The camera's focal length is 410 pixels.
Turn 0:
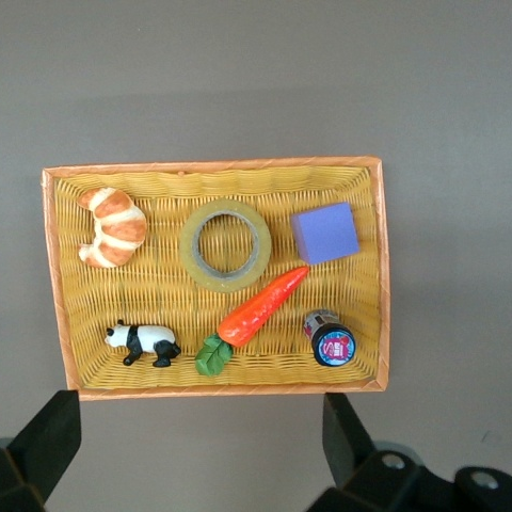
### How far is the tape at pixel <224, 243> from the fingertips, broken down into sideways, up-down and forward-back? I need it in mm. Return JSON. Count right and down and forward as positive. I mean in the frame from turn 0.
{"right_mm": 6, "down_mm": -51, "forward_mm": 388}

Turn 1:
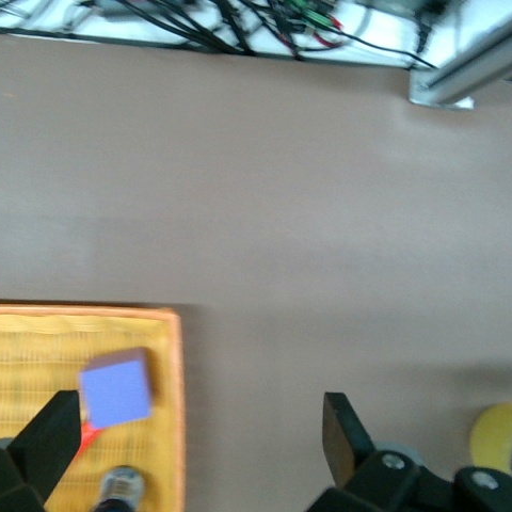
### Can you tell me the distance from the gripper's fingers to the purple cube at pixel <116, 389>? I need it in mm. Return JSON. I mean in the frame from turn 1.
{"result_mm": 280}

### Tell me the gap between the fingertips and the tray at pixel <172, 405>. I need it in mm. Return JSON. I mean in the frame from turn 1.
{"result_mm": 285}

